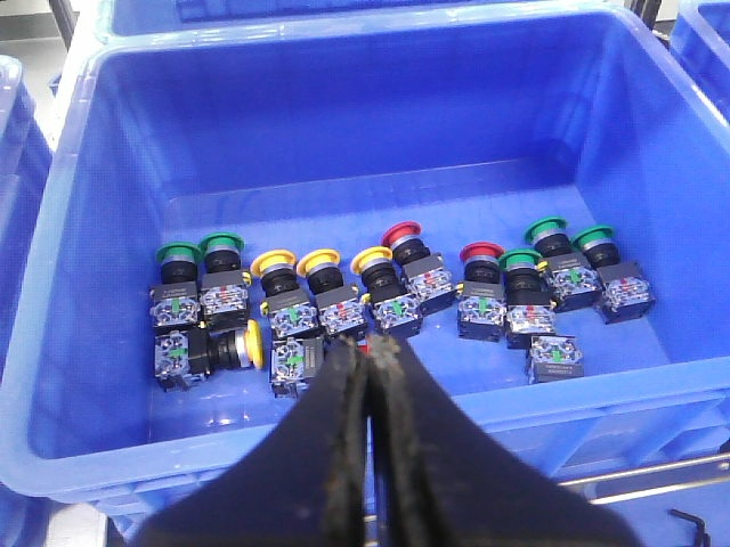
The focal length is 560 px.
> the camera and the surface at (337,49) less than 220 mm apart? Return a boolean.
false
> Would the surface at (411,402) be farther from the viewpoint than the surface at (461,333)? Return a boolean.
false
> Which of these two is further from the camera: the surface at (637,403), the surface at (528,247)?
The surface at (528,247), by depth.
